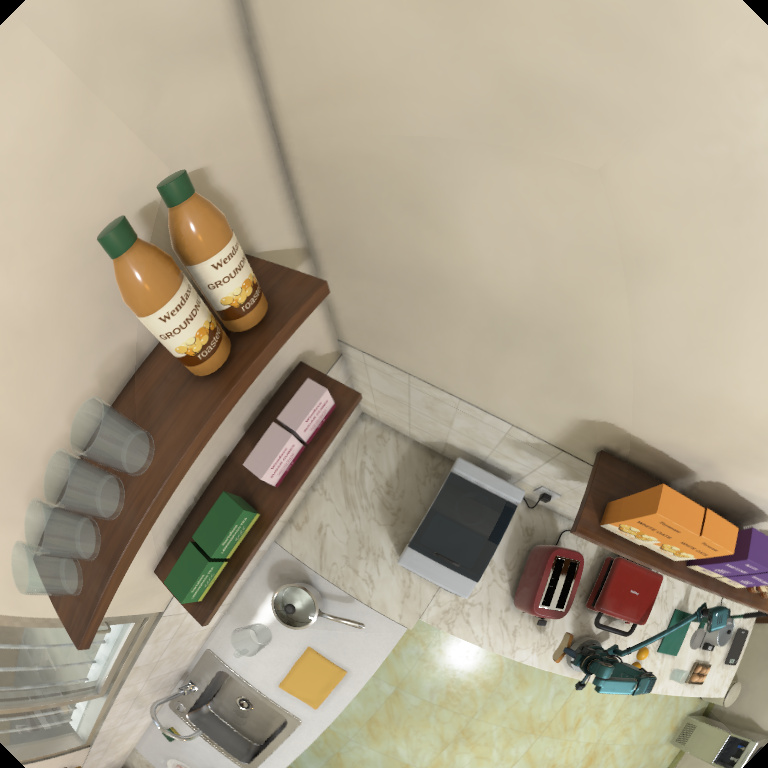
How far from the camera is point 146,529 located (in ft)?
0.931

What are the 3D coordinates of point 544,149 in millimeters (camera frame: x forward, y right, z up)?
(238, 169, 247)

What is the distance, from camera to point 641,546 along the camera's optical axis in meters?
0.469

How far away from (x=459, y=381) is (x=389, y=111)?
575 millimetres

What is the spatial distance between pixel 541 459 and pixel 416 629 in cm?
157.9

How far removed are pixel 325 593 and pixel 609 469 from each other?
3.399 feet

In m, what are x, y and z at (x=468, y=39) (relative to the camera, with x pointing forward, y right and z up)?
(0.169, 0.083, 0.338)

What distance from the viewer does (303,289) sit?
0.417m

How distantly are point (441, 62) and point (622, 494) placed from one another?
81.6 centimetres

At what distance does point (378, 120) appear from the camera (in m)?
0.304

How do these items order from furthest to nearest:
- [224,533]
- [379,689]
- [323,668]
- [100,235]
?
[379,689]
[323,668]
[224,533]
[100,235]

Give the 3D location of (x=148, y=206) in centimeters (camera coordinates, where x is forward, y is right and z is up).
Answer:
(28.6, -30.7, 23.2)

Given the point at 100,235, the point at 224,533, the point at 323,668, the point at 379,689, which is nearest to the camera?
the point at 100,235

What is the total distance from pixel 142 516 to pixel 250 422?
17.20 inches

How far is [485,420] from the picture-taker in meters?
0.801

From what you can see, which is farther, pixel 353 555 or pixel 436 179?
pixel 353 555

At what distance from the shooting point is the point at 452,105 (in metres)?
0.247

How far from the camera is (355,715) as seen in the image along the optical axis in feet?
4.164

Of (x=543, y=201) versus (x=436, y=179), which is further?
(x=436, y=179)

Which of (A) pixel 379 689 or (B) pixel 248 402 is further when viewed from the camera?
(A) pixel 379 689

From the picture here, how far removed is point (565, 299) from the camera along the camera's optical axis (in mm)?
383

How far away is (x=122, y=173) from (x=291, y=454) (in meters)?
0.582

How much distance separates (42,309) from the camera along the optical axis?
210 mm
